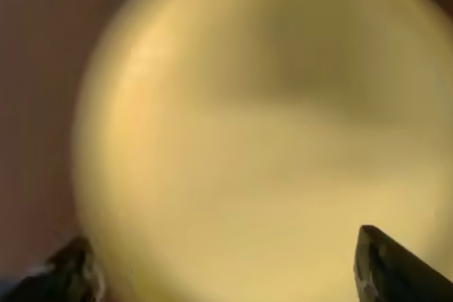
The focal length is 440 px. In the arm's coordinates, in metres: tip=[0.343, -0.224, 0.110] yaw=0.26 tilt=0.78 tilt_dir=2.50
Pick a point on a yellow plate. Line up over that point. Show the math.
Yellow plate: at (292, 122)
Where the gripper would land: (350, 223)
Error right in the image ~ -0.027 m
Error up in the image ~ 0.046 m
Image right, in the arm's axes = (cos(yaw), sin(yaw)) = (cos(0.26), sin(0.26)) = (0.966, 0.257)
Image up, in the arm's axes = (-sin(yaw), cos(yaw)) = (-0.257, 0.966)
Move = error right * image right + error up * image up = -0.027 * (0.966, 0.257) + 0.046 * (-0.257, 0.966) = (-0.038, 0.037) m
New position = tip + move = (0.343, -0.224) + (-0.038, 0.037) = (0.305, -0.187) m
Length of the move = sqrt((-0.038)**2 + 0.037**2) = 0.053 m
Lined up already (within 0.02 m)? 0.053 >= 0.02, so no
